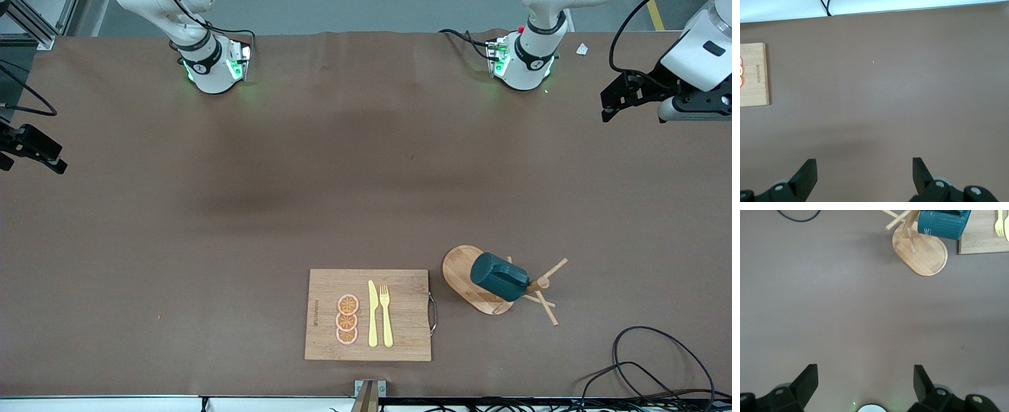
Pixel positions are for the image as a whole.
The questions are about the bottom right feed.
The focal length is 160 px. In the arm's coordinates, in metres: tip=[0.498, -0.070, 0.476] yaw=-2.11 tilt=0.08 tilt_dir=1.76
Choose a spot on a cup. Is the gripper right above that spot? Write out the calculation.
Cup: at (944, 224)
Going straight down, the gripper lands at: (880, 311)
Offset right in the image ≈ 0.148 m
Offset up in the image ≈ 0.224 m
Image right, in the arm's axes = (cos(yaw), sin(yaw)) = (cos(-2.11), sin(-2.11)) = (-0.513, -0.858)
Image up, in the arm's axes = (-sin(yaw), cos(yaw)) = (0.858, -0.513)
Move = offset right × image right + offset up × image up = 0.148 × (-0.513, -0.858) + 0.224 × (0.858, -0.513) = (0.116, -0.242) m
New position = tip + move = (0.498, -0.070) + (0.116, -0.242) = (0.614, -0.312) m
Distance to move = √(0.116² + (-0.242)²) = 0.268 m
Lined up (within 0.02 m)? 0.268 ≥ 0.02, so no
